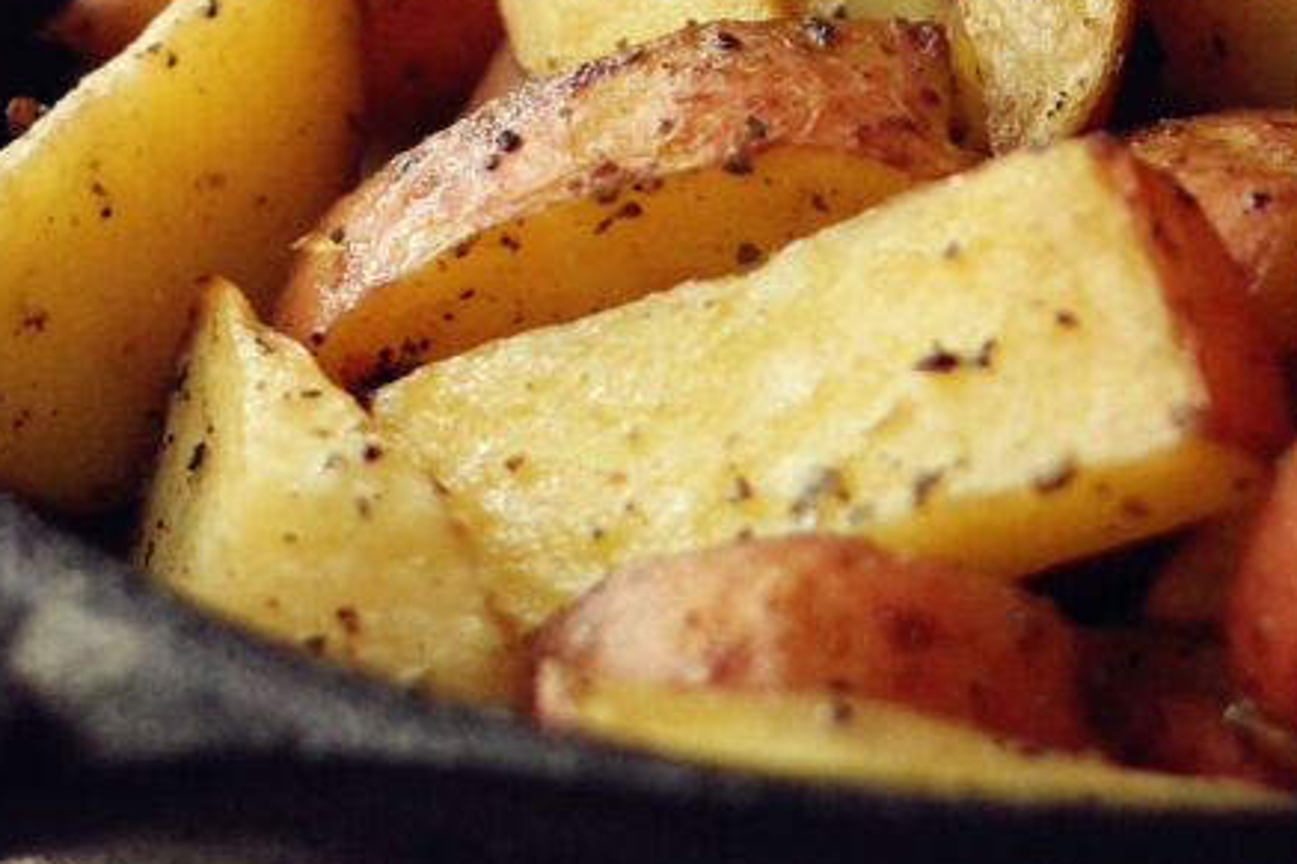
Quick one: depth of the surface at (185, 720)? Reply in plain English.
=> 47.3 cm, roughly.
Quick one: depth of the red-skinned potato wedge @ (882, 393)? Reply in plain English.
=> 51.3 cm, roughly.
Quick one: depth of the surface at (731, 595)? Reply in plain English.
=> 49.3 cm, roughly.
